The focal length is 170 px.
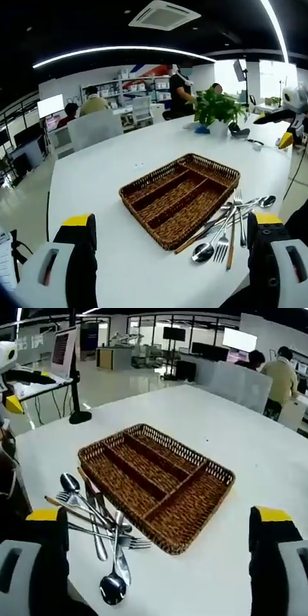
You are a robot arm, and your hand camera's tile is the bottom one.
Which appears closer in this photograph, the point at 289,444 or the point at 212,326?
the point at 289,444

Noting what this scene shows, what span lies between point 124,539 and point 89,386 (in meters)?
3.911

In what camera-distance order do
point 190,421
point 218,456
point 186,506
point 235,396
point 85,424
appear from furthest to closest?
point 235,396 > point 190,421 > point 85,424 > point 218,456 > point 186,506

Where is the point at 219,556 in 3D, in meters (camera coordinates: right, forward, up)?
(0.130, 0.283, -0.200)

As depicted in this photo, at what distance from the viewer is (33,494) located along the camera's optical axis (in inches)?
13.57

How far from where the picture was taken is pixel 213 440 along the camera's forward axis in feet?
1.986

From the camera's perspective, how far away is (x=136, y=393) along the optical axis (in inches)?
124.13

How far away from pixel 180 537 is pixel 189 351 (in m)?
5.712

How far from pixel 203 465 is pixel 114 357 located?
5017mm

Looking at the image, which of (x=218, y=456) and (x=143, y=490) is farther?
(x=218, y=456)

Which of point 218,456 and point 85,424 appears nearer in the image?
point 218,456

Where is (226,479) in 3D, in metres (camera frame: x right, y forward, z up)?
(0.194, 0.421, -0.053)

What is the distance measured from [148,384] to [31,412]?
106.90 inches

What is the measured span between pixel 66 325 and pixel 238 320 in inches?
252.30

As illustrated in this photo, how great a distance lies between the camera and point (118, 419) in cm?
67.0

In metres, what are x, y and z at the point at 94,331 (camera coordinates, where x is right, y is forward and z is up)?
(-2.308, 4.520, 4.845)

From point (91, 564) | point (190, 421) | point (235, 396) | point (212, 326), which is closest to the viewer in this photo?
point (91, 564)

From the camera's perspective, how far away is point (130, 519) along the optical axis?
33.0 centimetres

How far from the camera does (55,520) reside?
0.081 m

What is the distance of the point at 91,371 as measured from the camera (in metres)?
4.491

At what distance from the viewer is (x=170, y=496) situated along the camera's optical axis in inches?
13.76

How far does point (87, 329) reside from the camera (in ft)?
14.311

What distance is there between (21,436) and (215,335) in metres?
6.325
